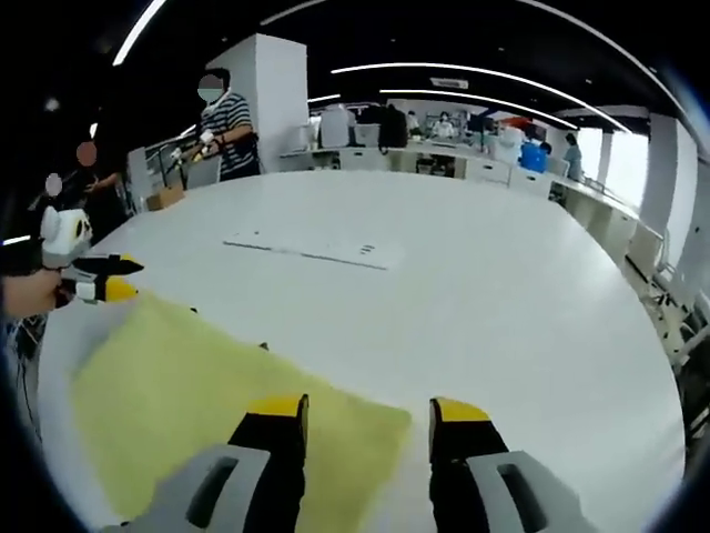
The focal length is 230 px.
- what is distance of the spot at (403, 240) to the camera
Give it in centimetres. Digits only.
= 32.8
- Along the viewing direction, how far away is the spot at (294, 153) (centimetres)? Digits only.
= 222.0
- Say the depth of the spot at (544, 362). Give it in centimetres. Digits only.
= 15.2
